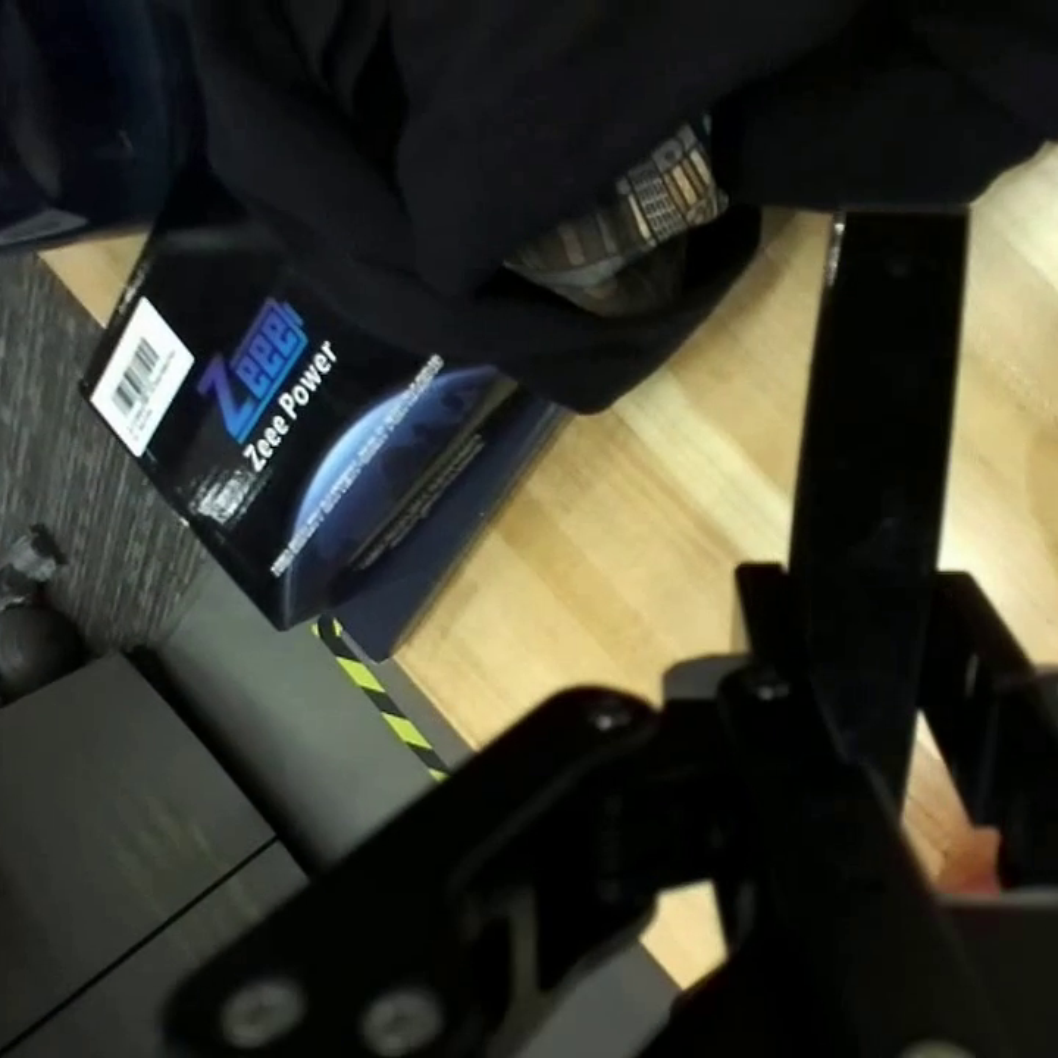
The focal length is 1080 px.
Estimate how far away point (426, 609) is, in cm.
45.4
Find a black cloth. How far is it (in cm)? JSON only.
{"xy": [425, 122], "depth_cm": 25.6}
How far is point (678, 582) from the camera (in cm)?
39.4
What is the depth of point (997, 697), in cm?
13.4
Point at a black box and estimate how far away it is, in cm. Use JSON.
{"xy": [334, 450], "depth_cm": 37.0}
